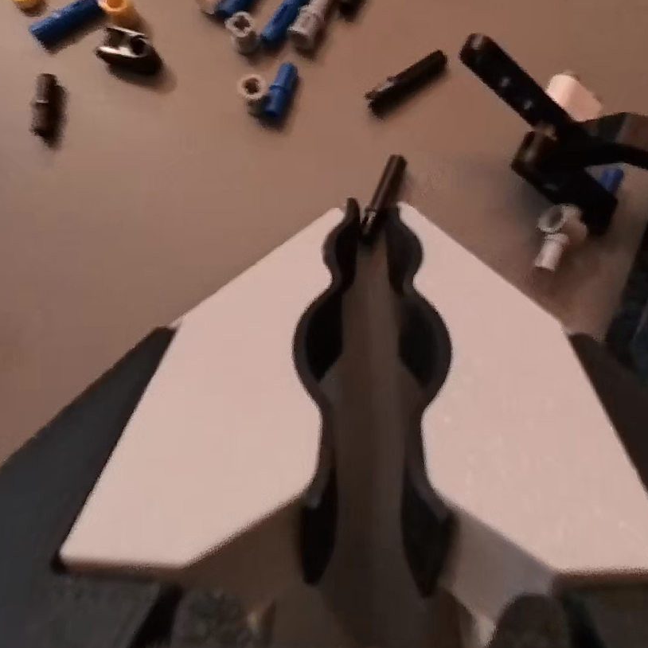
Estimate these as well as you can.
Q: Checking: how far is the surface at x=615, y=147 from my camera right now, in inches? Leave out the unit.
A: 5.0
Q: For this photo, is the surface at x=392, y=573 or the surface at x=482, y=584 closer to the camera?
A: surface at x=482, y=584
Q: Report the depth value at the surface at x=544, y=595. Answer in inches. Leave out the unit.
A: 2.5
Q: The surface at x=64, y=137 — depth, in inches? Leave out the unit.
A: 6.5
